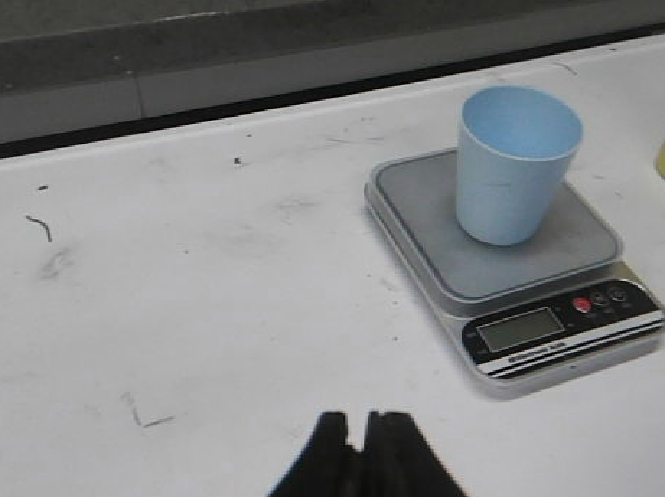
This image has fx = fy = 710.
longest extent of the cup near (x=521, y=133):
100 millimeters
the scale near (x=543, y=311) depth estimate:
462 millimeters
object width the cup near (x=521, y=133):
65 millimeters
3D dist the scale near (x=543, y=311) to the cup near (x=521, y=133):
118 millimeters
